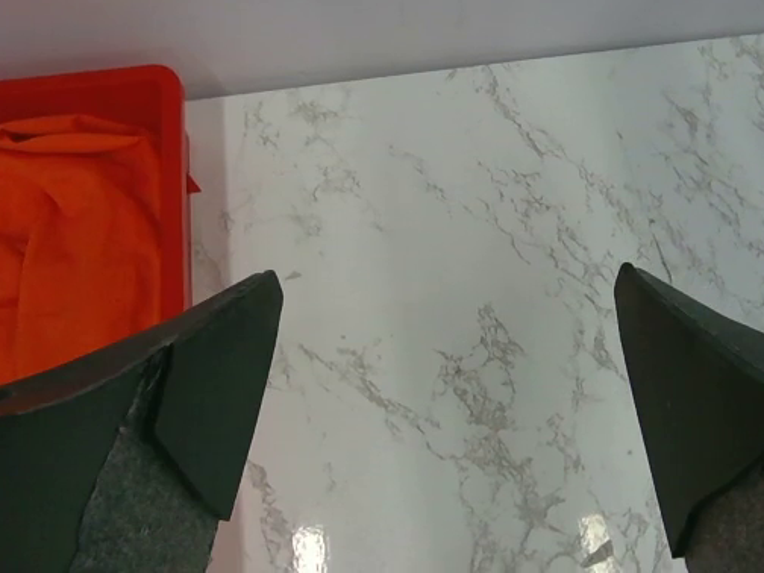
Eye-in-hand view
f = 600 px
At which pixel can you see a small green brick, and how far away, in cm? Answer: Not visible.
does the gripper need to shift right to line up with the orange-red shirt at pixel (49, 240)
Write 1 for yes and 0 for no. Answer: 0
